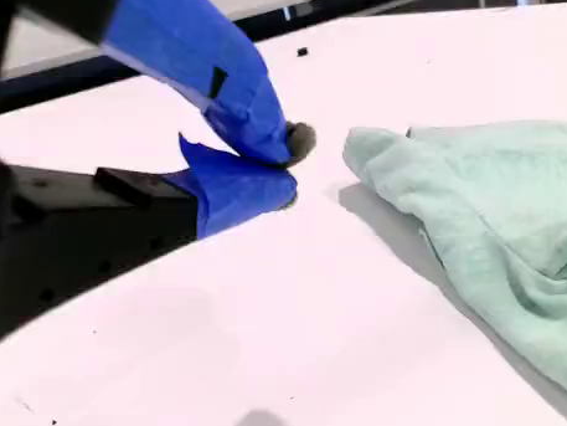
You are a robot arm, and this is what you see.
Query: whether the spot at (129,376) is farther from the viewer than the spot at (436,332)
True or false?
Result: True.
Query: Give the depth of the spot at (500,49) relative to the camera. Answer in cm. Answer in a sentence.
Result: Along the camera's viewing axis, the spot at (500,49) is 33.9 centimeters out.
Query: I'd like the distance from the camera to the spot at (120,316). Answer in cm. Answer in a sentence.
Result: The spot at (120,316) appears at a camera distance of 17.7 centimeters.
Query: Need the farther of the spot at (556,128) and the spot at (264,373) from the camera. Answer in a sentence.
Result: Of the spot at (556,128) and the spot at (264,373), the one sitting further away is the spot at (556,128).
Query: Depth estimate for the spot at (325,277), please. Answer in cm. Answer in a sentence.
Result: Seen from the camera, the spot at (325,277) lies at a depth of 15.8 centimeters.
